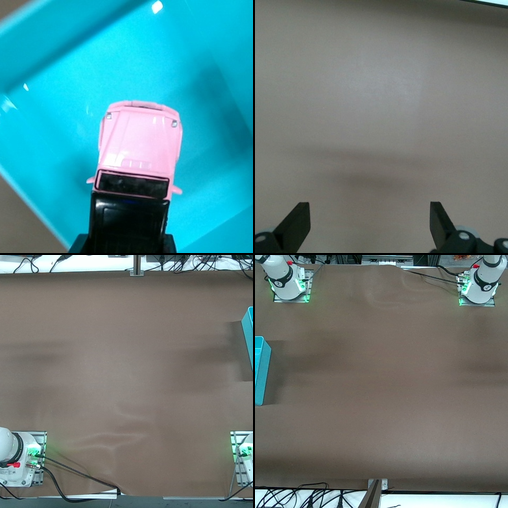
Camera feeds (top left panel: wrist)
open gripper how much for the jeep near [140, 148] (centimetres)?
About 4.7 centimetres.
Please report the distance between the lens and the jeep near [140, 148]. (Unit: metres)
About 0.144 metres.
